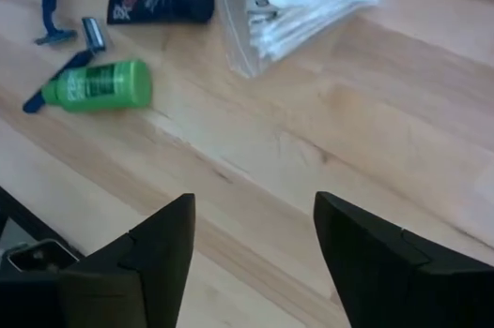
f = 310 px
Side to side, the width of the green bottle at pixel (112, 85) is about 3.3 cm.
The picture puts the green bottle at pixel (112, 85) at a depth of 23.4 cm.
